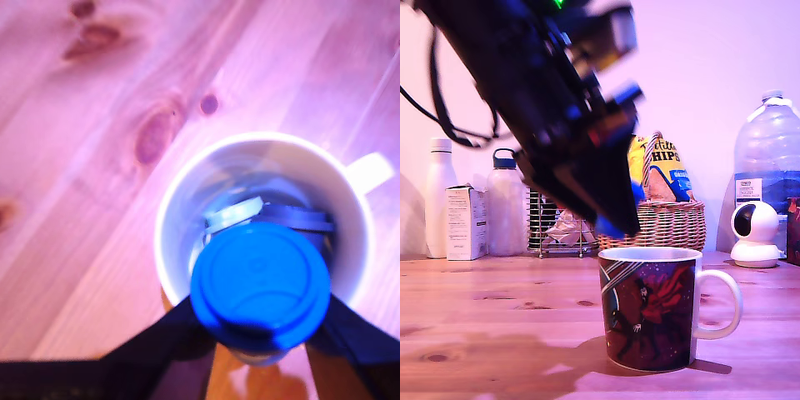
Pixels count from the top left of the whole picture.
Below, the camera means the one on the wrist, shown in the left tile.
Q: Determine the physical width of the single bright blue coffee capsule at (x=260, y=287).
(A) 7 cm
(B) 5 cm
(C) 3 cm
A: C
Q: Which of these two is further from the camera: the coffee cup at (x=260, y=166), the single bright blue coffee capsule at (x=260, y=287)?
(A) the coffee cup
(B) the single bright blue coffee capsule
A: A
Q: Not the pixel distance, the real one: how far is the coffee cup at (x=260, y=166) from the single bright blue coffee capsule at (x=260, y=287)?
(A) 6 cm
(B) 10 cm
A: B
